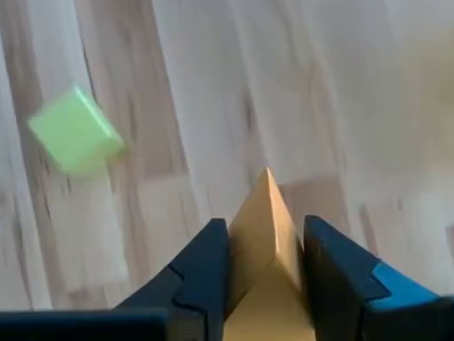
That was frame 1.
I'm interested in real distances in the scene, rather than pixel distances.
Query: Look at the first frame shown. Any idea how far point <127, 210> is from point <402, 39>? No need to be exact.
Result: The segment joining point <127, 210> and point <402, 39> has a length of 7 inches.
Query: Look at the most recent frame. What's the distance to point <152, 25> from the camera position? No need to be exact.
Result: From where the picture was taken, point <152, 25> is about 8 inches away.
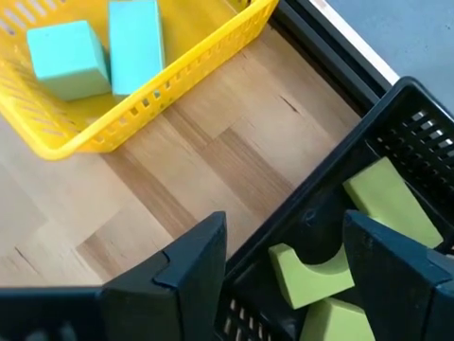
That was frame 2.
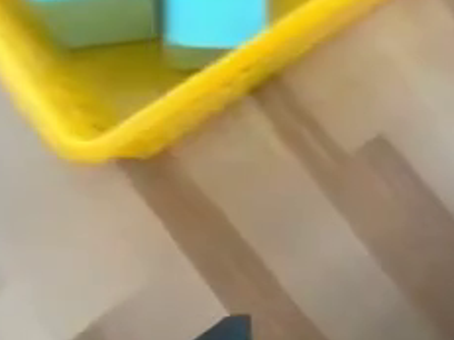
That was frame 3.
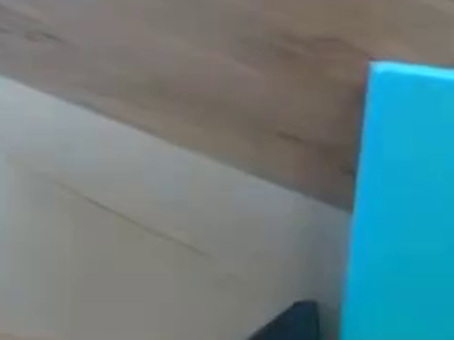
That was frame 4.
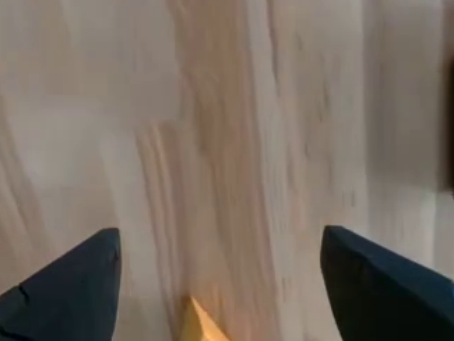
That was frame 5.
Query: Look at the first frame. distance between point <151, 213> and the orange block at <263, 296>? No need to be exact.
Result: distance from point <151, 213> to the orange block at <263, 296> is roughly 5 inches
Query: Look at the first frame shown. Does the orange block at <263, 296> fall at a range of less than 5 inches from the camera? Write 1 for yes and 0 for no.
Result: 1
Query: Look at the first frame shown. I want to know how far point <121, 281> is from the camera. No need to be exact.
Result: Point <121, 281> is at a depth of 8 inches.
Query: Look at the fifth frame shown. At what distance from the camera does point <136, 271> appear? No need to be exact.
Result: The picture puts point <136, 271> at a depth of 9 inches.
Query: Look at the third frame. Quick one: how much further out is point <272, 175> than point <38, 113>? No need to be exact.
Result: The additional distance from the camera to point <272, 175>, beyond point <38, 113>, is 2 inches.
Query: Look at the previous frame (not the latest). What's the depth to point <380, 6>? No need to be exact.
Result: From the lens, point <380, 6> is about 4 inches away.
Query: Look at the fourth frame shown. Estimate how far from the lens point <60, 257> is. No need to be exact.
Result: The camera depth at point <60, 257> is 4 inches.
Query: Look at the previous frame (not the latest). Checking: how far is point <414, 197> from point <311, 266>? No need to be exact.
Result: The direct distance between point <414, 197> and point <311, 266> works out to 1 inch.
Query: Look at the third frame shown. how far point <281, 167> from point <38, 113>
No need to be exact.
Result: Going straight from point <281, 167> to point <38, 113> covers 3 inches.
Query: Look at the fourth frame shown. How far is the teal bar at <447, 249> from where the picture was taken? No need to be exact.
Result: From where the picture was taken, the teal bar at <447, 249> is about 3 inches away.
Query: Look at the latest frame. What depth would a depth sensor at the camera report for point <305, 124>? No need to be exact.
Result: The distance between the lens and point <305, 124> is 9 inches.
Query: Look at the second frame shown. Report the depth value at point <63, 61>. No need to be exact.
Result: Point <63, 61> has a depth from the camera of 7 inches.
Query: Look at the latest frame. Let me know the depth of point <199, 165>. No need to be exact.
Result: The camera depth at point <199, 165> is 9 inches.
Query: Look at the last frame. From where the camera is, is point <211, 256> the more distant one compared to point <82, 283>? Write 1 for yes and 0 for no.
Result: 1
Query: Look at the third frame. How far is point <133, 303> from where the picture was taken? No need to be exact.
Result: Point <133, 303> sits 7 inches from the camera.
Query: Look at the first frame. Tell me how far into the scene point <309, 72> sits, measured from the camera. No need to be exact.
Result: Point <309, 72> appears at a camera distance of 8 inches.
